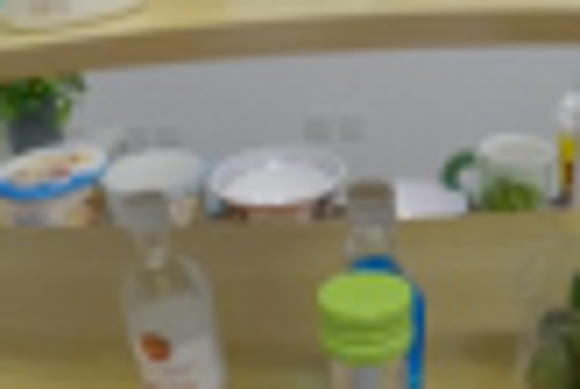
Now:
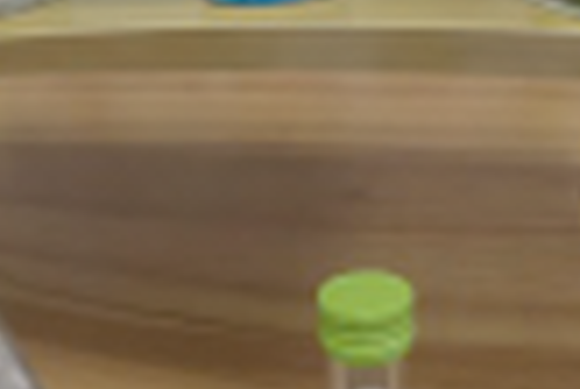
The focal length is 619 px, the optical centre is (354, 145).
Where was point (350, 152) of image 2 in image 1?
hidden
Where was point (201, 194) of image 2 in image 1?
out of view
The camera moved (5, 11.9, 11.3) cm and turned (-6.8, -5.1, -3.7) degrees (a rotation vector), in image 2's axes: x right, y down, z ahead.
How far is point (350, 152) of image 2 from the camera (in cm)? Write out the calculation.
In image 1: hidden, so can't triangulate
Depth by eye ≈ 40.9 cm
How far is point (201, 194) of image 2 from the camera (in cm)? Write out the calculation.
In image 1: out of view, so can't triangulate
Depth by eye ≈ 36.8 cm
